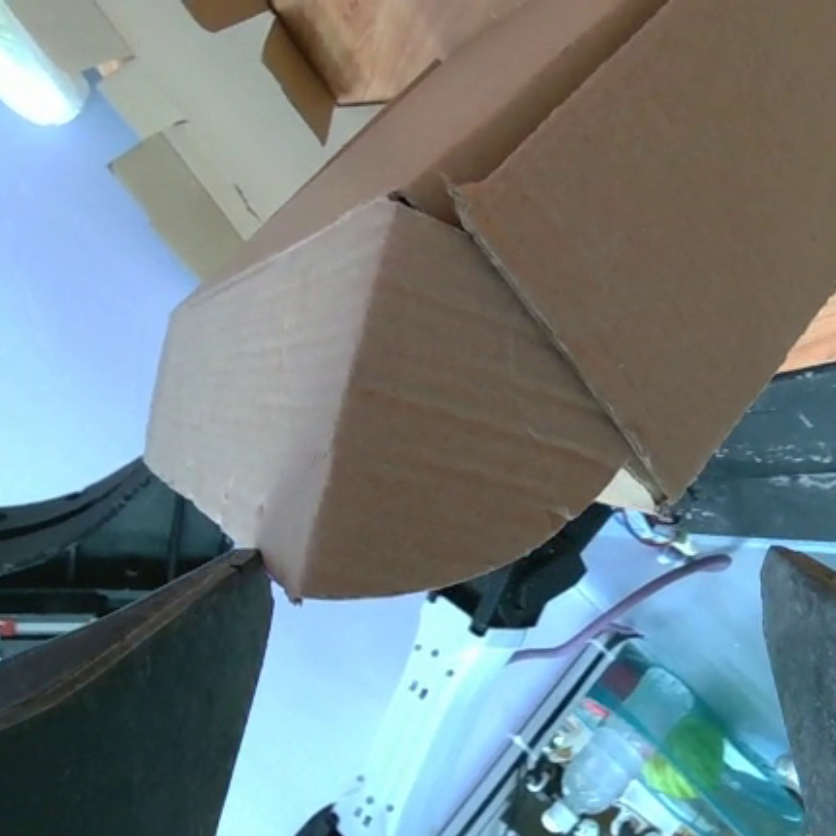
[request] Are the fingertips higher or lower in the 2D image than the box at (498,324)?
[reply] lower
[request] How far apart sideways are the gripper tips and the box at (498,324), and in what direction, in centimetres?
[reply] right: 0.3cm
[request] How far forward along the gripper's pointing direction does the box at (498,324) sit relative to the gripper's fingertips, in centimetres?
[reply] 0.7cm
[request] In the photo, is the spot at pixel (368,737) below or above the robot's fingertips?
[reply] below
